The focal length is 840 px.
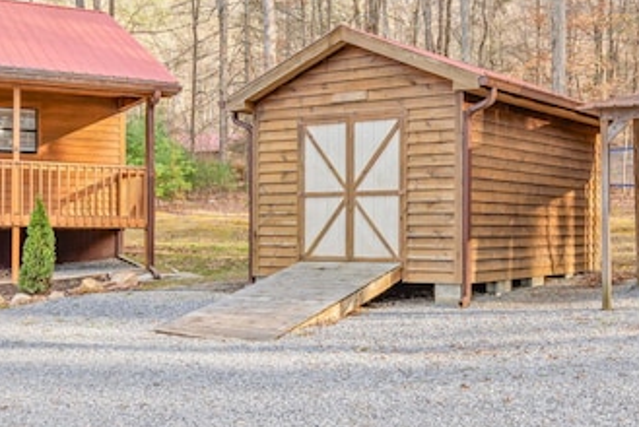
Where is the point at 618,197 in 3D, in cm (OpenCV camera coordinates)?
(809, -46, 2188)

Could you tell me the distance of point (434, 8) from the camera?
35103 millimetres

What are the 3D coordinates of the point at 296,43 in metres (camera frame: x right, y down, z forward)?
(-0.85, -6.64, 33.41)

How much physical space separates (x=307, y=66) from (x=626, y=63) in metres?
21.2

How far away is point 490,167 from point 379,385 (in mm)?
5019

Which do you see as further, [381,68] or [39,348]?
[381,68]

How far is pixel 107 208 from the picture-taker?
14446 millimetres

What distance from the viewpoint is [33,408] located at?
20.5ft

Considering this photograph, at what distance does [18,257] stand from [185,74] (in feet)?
99.8

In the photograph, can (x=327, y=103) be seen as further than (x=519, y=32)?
No

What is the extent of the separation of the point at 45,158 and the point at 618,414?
1260cm

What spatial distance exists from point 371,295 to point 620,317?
3053mm

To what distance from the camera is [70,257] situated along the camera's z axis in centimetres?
1581

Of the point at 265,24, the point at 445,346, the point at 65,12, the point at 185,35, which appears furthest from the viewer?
the point at 185,35

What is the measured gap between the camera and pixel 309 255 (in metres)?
11.8

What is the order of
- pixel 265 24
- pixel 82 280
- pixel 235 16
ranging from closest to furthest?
1. pixel 82 280
2. pixel 265 24
3. pixel 235 16

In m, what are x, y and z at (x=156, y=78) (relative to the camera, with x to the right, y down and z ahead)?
(-2.66, -2.22, 14.42)

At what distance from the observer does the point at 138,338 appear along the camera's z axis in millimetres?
9114

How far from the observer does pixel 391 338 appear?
8595mm

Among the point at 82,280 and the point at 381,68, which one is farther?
the point at 82,280

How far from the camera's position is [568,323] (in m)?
8.84

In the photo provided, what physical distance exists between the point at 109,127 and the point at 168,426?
11.6 metres

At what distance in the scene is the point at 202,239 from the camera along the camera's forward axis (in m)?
18.3
